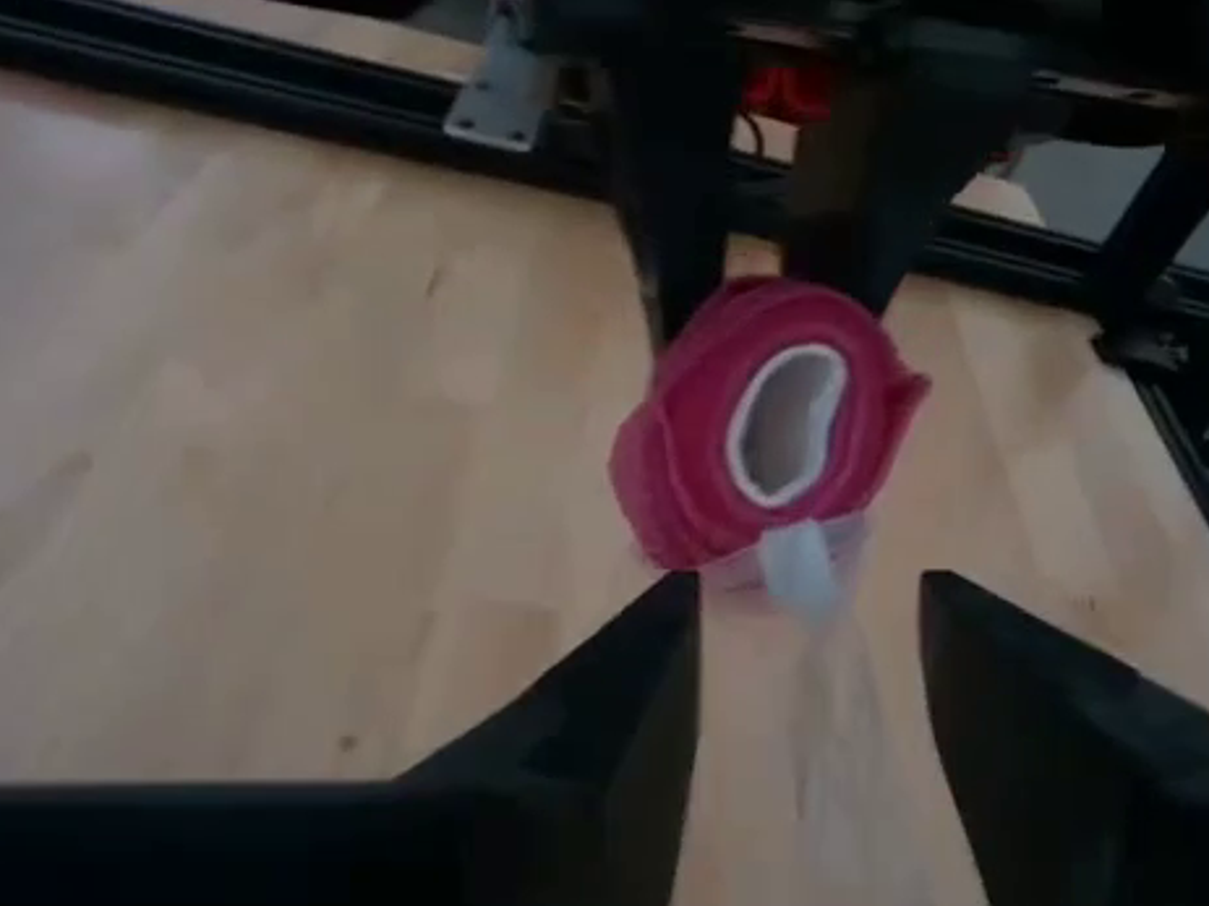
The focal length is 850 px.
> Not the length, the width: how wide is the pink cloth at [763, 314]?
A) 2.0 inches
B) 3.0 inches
A
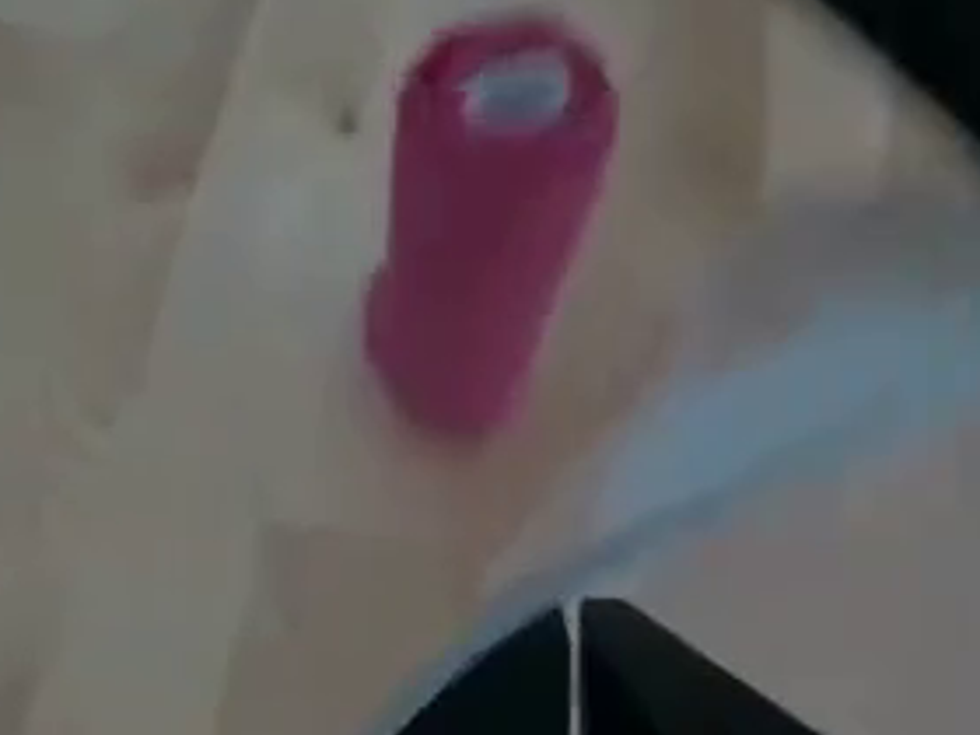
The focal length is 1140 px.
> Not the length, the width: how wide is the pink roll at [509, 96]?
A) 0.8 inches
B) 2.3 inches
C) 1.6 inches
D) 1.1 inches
C
